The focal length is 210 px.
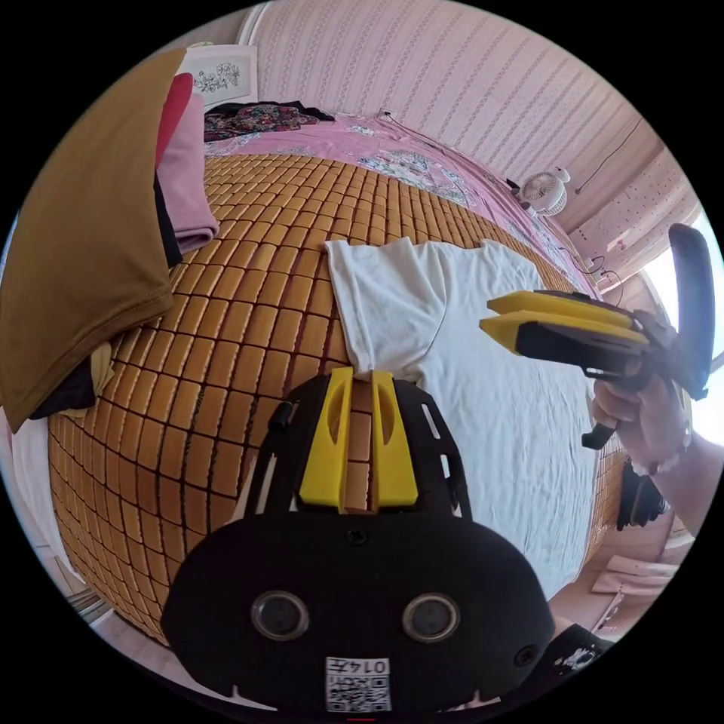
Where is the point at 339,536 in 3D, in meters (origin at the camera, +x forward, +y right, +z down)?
(0.045, -0.007, 0.044)

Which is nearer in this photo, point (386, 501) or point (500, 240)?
point (386, 501)

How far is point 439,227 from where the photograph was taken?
30.9cm

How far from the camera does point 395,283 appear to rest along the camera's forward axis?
22.3 centimetres

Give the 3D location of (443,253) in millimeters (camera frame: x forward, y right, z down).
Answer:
(254, 109, -159)

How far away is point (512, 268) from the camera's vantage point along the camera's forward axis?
31.9 centimetres

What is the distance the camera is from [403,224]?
27.8cm

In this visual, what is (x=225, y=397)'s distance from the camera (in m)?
0.145

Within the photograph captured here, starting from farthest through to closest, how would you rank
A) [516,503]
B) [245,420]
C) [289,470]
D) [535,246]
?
[535,246], [516,503], [245,420], [289,470]

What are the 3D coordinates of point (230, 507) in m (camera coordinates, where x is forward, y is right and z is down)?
(0.117, -0.098, 0.101)

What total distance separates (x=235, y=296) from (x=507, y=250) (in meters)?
0.451

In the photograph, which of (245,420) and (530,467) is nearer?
(245,420)

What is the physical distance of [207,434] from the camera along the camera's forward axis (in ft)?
0.430

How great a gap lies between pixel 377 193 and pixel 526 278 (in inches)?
12.83

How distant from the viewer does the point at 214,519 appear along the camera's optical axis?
0.110m

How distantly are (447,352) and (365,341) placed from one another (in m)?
0.091

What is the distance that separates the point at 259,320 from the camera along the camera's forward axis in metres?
0.170

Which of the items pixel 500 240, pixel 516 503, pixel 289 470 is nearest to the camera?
pixel 289 470

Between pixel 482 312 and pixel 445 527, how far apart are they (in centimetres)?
27.1

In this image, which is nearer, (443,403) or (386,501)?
(386,501)

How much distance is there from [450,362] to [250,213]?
306 millimetres

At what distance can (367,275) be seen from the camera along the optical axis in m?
0.214

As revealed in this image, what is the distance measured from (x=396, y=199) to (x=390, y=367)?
326 mm
